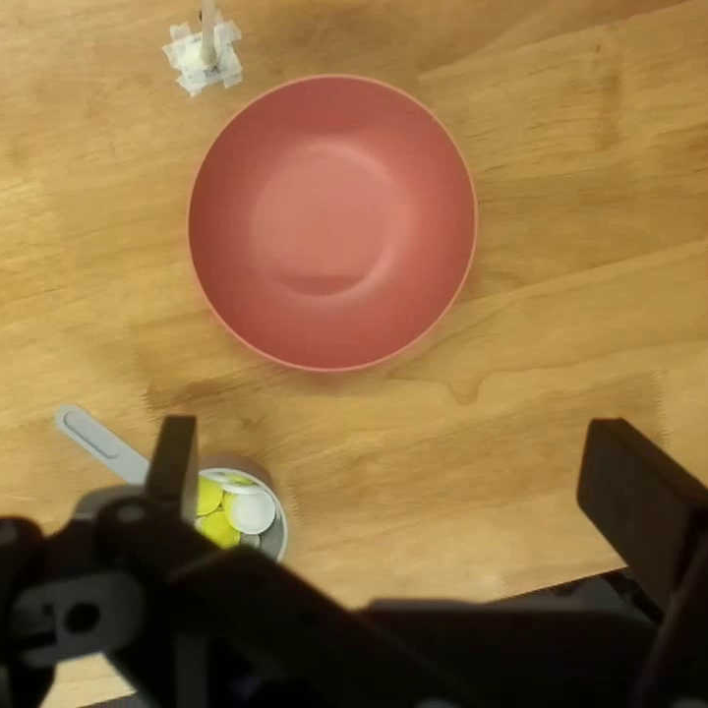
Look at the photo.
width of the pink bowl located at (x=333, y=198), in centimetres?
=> 16.8 cm
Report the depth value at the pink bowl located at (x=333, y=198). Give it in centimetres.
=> 47.1 cm
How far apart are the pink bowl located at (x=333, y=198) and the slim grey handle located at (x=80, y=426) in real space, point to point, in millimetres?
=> 218 mm
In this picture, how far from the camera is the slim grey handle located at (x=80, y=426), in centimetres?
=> 44.4 cm
